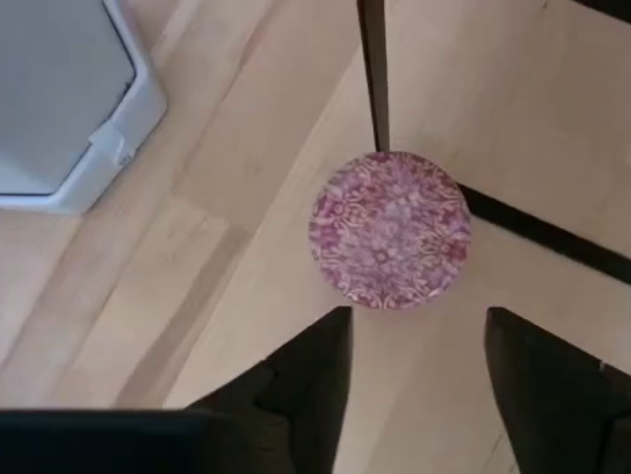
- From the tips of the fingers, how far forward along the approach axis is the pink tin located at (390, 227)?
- around 0.066 metres
